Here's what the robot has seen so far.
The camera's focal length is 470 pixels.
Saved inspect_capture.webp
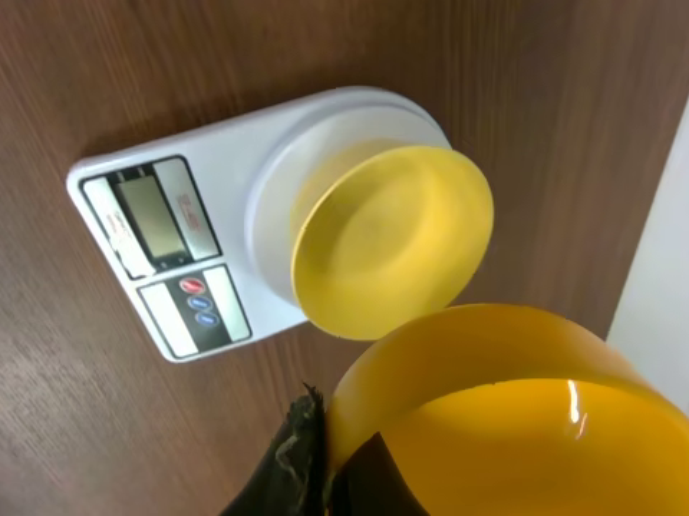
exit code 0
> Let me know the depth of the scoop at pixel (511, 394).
0.111 m.
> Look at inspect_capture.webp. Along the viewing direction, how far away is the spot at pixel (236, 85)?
0.254 m.
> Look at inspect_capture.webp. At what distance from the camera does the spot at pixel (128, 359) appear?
0.323 m.
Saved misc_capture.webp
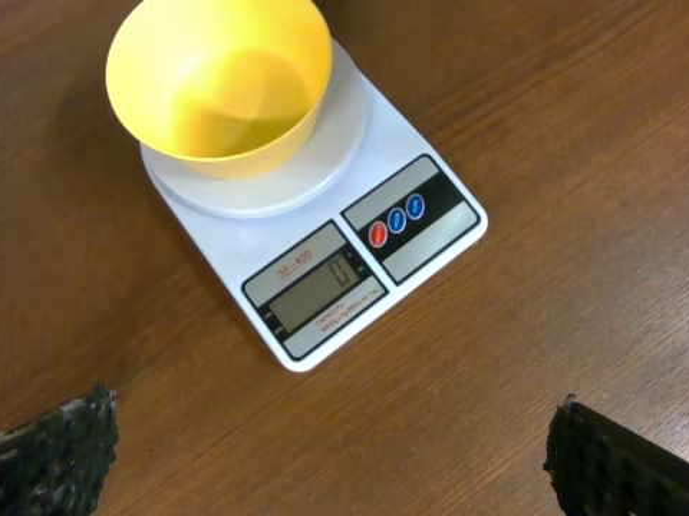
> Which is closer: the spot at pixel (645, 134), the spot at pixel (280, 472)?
The spot at pixel (280, 472).
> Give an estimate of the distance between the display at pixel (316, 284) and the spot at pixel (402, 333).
0.060 m.
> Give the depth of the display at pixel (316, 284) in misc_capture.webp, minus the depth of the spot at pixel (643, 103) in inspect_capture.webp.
-0.119 m.
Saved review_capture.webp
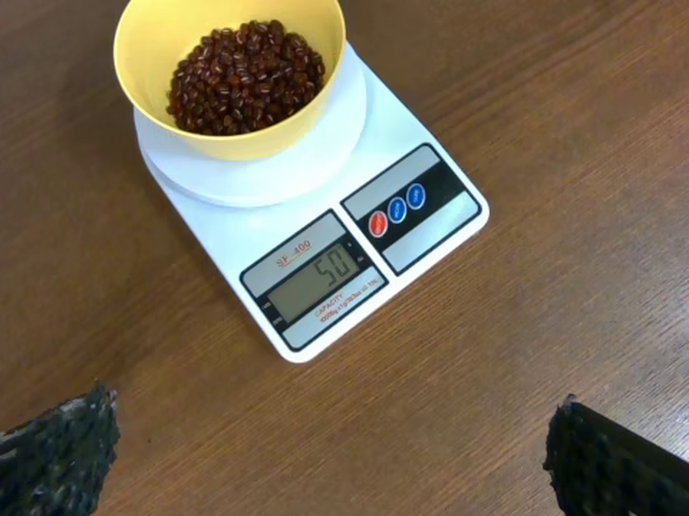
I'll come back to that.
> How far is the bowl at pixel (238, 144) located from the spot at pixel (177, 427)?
0.164 m.
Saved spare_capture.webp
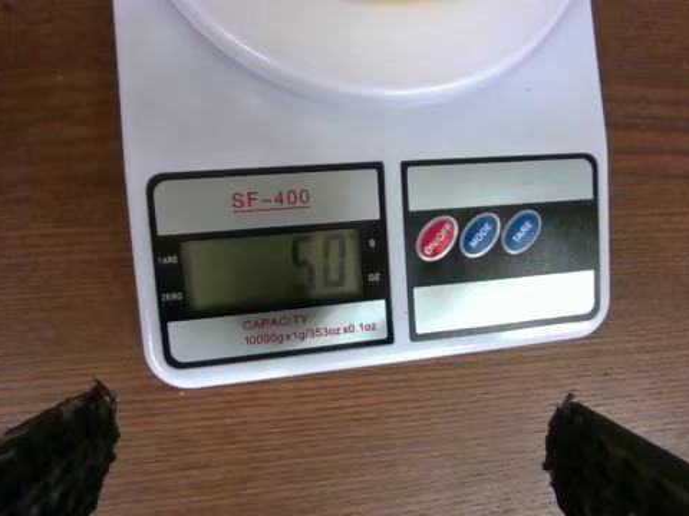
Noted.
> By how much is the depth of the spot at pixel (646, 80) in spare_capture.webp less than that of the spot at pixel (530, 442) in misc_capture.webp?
0.075 m.
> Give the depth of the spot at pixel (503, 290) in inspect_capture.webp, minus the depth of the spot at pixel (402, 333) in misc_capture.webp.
0.171 m.
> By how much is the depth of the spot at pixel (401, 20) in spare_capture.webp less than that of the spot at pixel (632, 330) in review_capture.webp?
0.148 m.
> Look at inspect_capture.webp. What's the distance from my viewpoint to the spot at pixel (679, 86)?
0.399 m.
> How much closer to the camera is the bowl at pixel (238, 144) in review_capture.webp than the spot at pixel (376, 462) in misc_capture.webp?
0.034 m.
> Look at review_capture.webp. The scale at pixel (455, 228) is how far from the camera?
0.280 m.
